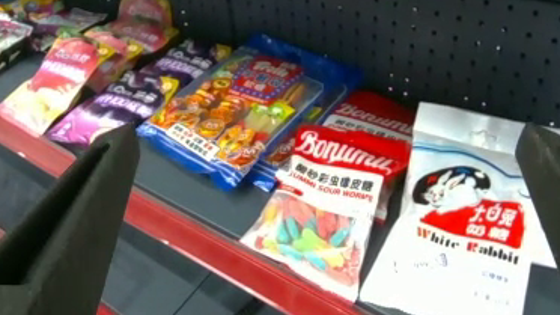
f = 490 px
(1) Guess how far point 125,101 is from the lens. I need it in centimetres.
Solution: About 65.0 centimetres from the camera.
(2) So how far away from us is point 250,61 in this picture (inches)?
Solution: About 26.0 inches from the camera.
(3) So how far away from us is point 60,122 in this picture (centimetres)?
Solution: Looks like 64.4 centimetres.
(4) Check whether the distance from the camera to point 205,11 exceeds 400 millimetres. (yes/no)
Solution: Yes
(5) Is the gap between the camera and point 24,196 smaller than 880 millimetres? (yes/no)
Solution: No
